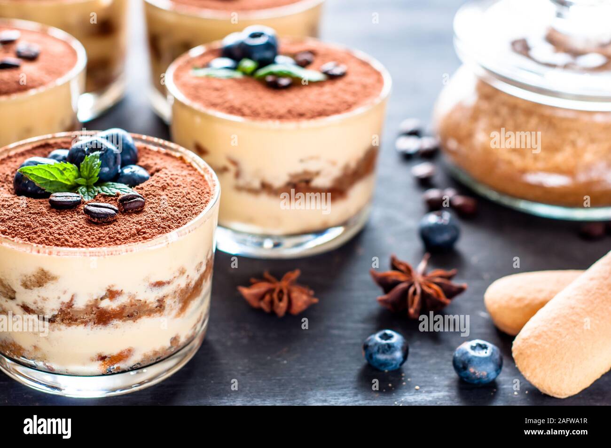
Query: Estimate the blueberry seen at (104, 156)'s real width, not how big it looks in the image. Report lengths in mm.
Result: 16
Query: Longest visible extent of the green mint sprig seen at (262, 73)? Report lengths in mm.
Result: 49
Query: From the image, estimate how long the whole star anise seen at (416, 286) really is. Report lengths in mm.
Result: 32
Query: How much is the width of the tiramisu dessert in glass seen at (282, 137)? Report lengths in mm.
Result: 83
